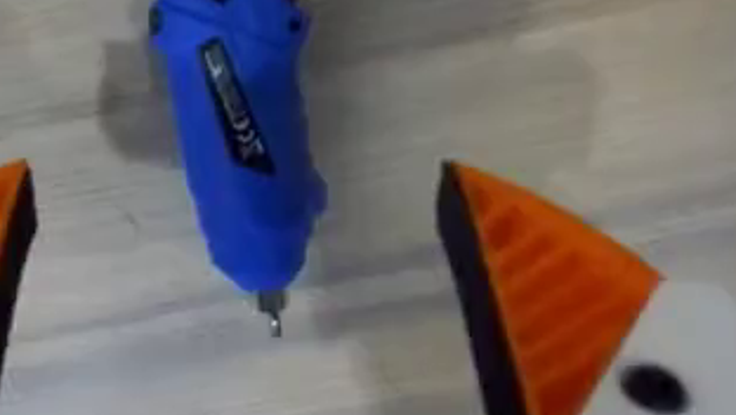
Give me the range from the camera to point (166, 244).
34.9 centimeters.

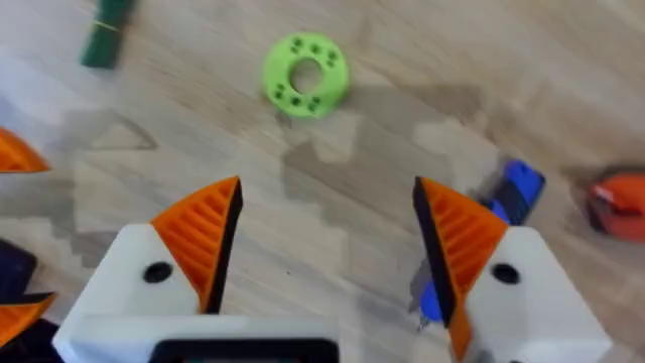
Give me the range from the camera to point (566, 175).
42.4 centimeters.

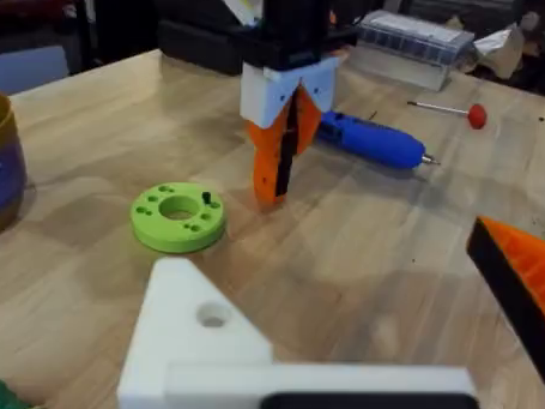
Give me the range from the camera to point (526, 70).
131.7 centimeters.

